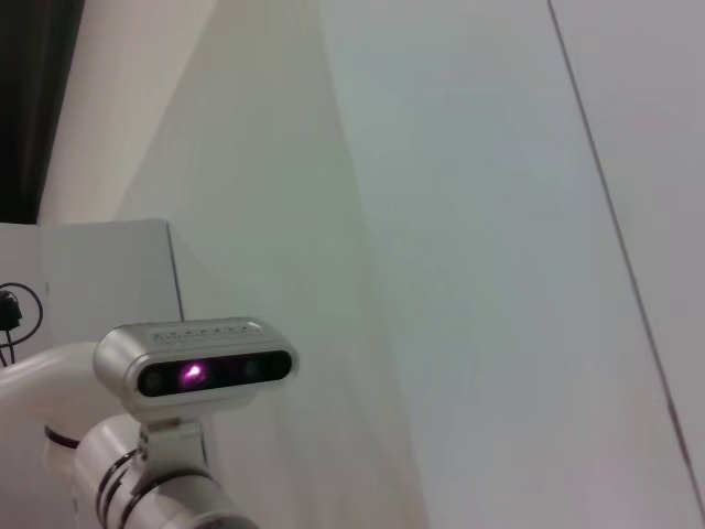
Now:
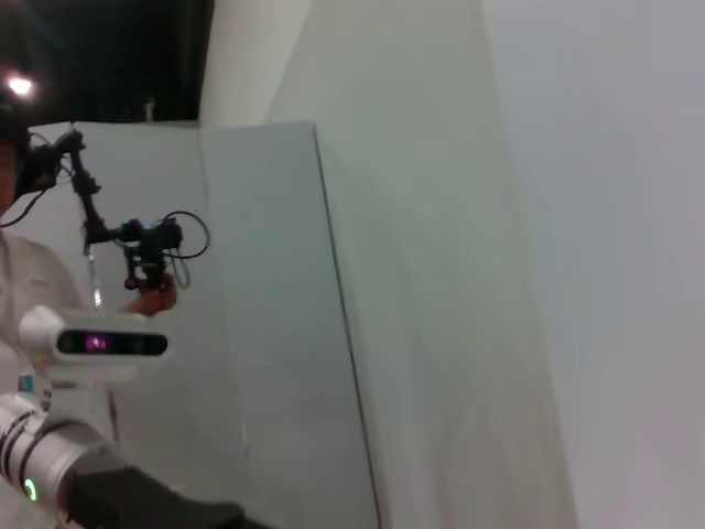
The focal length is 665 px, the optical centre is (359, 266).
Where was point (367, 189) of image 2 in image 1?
[224, 282]
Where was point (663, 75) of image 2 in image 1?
[496, 156]
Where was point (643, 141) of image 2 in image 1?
[483, 213]
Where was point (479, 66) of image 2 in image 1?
[333, 161]
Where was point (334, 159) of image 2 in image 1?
[189, 255]
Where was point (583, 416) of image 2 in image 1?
[446, 479]
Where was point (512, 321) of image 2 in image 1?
[374, 401]
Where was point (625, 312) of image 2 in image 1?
[478, 370]
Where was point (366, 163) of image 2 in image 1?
[223, 257]
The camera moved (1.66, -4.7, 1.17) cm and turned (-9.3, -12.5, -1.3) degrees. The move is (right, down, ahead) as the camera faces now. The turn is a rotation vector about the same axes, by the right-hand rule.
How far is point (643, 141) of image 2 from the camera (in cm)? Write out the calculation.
In image 1: (483, 213)
Lens distortion: small
Corrected for the turn = (483, 213) rotated by (9.3, 12.5, 1.3) degrees = (651, 99)
Parallax in y = 99 - 141 = -42 px
Pixels from centre = 99 - 266 = -167 px
Depth = (focal length * move down - pixels from centre * move ahead) / parallax = (665 * (-4.7) - (-167) * 1.17) / (-42) = (-3125.5 - (-195.39)) / (-42) = -2930.11 / (-42) = 69.8 cm
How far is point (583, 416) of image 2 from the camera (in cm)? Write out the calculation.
In image 1: (446, 479)
Lens distortion: small
Corrected for the turn = (446, 479) rotated by (9.3, 12.5, 1.3) degrees = (590, 376)
Parallax in y = 376 - 416 = -40 px
Pixels from centre = 376 - 266 = 110 px
Depth = (focal length * move down - pixels from centre * move ahead) / parallax = (665 * (-4.7) - 110 * 1.17) / (-40) = (-3125.5 - 128.7) / (-40) = -3254.2 / (-40) = 81.4 cm
